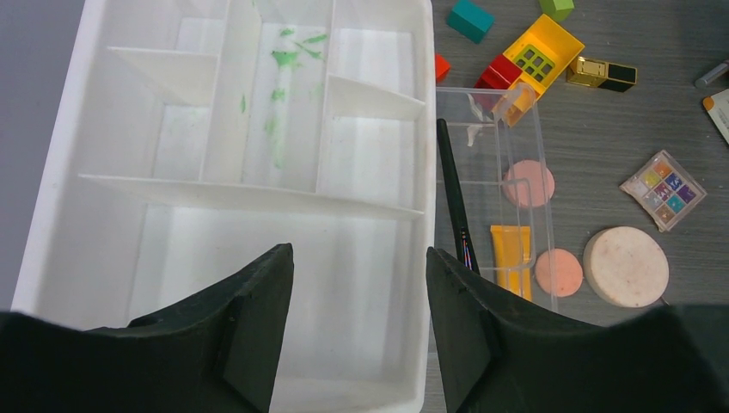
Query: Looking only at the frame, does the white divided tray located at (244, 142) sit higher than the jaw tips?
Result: Yes.
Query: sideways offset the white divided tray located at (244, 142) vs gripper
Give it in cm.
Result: Left by 6.5cm.
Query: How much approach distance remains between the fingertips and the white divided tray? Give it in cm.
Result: 8.1cm.
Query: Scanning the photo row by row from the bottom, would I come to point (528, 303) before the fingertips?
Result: Yes.
